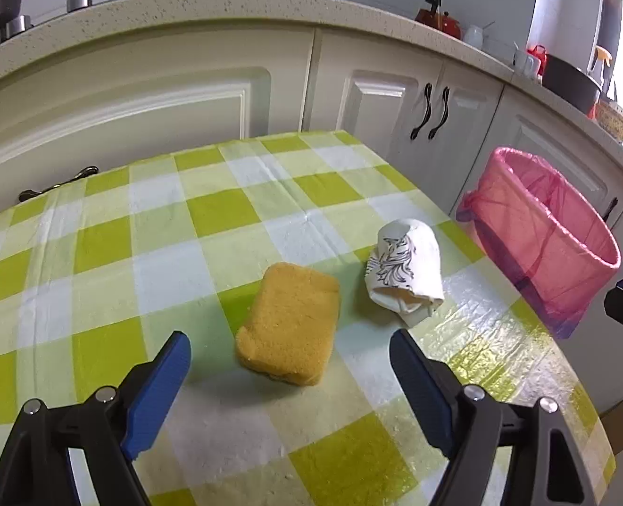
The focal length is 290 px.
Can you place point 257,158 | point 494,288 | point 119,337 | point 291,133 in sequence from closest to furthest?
point 119,337
point 494,288
point 257,158
point 291,133

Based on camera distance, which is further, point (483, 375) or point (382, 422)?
point (483, 375)

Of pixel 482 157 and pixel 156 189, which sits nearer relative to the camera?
pixel 156 189

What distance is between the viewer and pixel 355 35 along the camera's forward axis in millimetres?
334

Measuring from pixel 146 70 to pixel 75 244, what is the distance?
20.8 cm

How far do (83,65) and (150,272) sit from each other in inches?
9.96

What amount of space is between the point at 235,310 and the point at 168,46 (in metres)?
0.295

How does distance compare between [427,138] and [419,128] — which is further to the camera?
[427,138]

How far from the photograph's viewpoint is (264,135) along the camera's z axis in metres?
0.398

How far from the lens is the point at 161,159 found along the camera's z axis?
0.991 ft

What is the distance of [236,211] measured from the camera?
0.254 metres

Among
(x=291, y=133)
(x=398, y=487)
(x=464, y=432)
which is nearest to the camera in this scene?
(x=464, y=432)

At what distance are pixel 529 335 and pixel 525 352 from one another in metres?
0.022

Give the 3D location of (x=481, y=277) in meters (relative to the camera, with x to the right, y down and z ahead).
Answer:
(0.164, 0.023, 0.245)

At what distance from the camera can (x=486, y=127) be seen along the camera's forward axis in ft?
2.167

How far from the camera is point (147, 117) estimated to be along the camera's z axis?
287 mm

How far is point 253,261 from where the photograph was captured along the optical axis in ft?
0.712

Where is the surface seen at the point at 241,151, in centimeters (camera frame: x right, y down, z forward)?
(-8.3, -12.4, 33.2)

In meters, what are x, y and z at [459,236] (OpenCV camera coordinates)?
(0.159, -0.018, 0.283)

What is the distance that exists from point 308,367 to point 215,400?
0.057 meters

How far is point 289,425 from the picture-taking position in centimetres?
13.9

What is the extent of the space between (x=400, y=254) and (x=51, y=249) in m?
0.290

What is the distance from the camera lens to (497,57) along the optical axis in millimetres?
665
